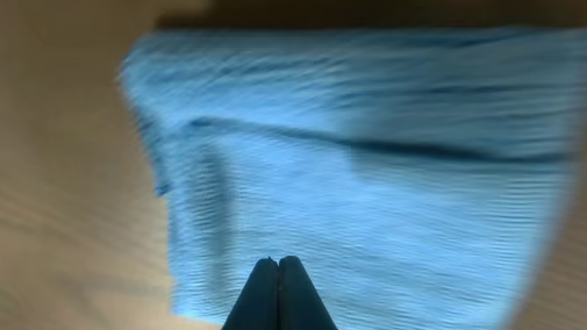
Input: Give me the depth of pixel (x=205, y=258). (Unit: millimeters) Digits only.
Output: 184
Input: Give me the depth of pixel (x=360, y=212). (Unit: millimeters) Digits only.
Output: 162
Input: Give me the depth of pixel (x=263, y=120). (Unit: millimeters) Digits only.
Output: 150
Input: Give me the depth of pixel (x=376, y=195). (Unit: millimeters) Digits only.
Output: 157
